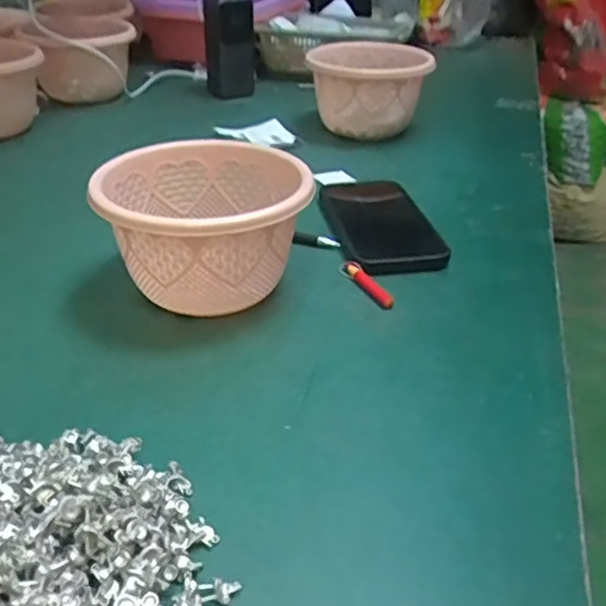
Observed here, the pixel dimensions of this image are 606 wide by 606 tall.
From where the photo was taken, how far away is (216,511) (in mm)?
311

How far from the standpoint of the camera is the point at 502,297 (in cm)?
49.1

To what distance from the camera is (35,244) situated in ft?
1.758

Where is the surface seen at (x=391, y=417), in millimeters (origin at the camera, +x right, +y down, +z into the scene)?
(51, 66, 373)

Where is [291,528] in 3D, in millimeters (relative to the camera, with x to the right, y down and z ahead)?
(-5, 107, 307)

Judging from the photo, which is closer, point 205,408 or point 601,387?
point 205,408

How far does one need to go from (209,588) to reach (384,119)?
1.920 feet

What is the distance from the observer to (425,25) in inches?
45.85

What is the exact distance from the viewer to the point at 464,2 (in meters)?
1.078

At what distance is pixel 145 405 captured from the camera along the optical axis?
374 mm

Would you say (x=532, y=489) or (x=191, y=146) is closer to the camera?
(x=532, y=489)

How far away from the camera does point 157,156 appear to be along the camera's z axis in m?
0.483

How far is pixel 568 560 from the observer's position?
29.7 centimetres

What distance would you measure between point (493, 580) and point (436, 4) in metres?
1.050

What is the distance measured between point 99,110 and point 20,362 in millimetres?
519

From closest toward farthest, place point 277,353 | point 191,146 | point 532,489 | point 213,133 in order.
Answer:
point 532,489
point 277,353
point 191,146
point 213,133

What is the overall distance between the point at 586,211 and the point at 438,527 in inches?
82.28

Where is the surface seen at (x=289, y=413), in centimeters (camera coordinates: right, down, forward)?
(-0.8, 6.4, 37.3)

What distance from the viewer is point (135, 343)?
16.64 inches

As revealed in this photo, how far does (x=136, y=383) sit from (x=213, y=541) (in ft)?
0.412

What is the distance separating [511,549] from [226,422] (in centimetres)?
16.0

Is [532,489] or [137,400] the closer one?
[532,489]

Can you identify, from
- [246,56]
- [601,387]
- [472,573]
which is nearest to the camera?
[472,573]
